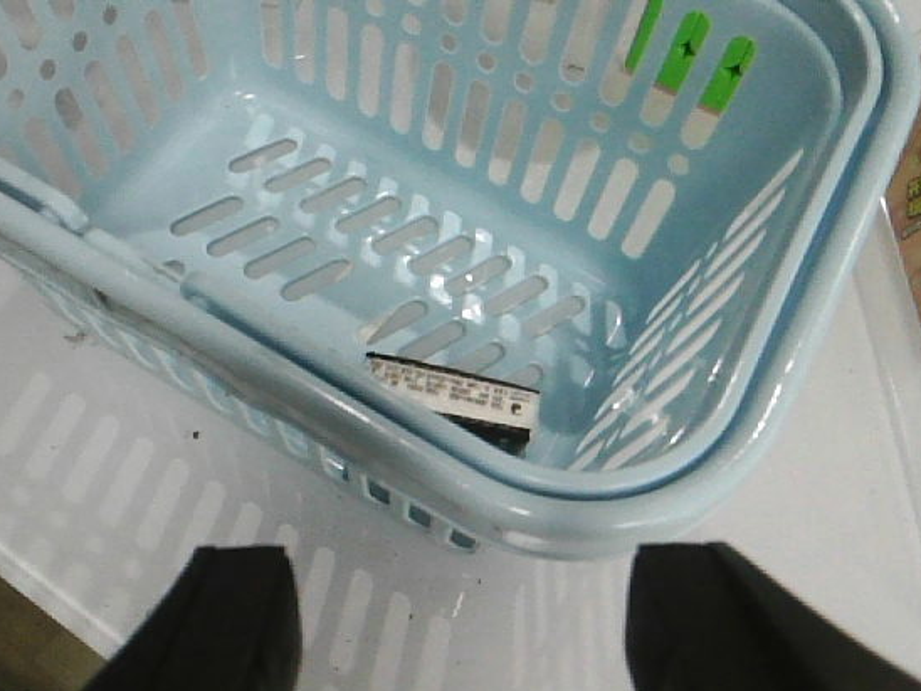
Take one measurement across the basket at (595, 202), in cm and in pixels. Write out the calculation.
Physical size ≈ 21.3 cm
Opposite edges: (31, 278), (841, 278)
Apparent size = 841 - 31 = 810 px
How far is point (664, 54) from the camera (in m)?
0.317
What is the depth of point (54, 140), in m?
0.359
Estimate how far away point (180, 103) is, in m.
0.421
